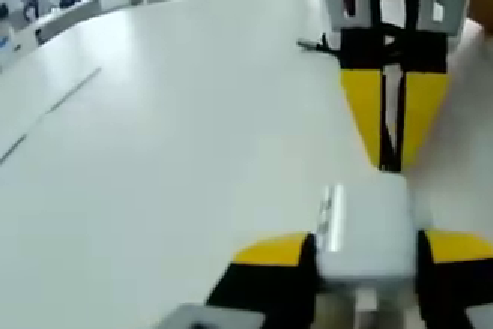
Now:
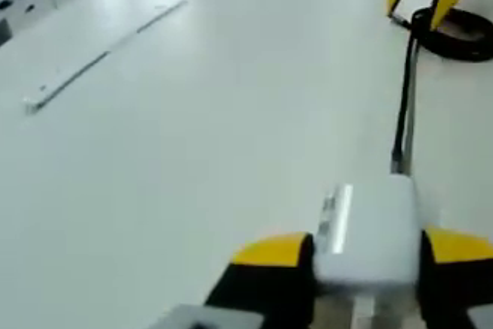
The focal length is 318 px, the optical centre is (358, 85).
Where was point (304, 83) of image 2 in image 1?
[192, 173]
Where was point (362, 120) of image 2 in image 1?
[252, 222]
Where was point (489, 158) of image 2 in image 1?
hidden
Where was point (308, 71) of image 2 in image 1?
[198, 155]
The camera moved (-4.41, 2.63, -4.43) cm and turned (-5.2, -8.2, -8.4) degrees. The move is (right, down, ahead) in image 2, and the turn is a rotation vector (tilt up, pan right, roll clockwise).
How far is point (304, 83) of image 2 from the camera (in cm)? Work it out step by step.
Same point in image 1: (192, 173)
Lens distortion: too large to triangulate
Depth by eye ~ 23.8 cm
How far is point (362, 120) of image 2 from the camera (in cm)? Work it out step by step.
Same point in image 1: (252, 222)
Lens distortion: too large to triangulate
Depth by eye ~ 20.1 cm
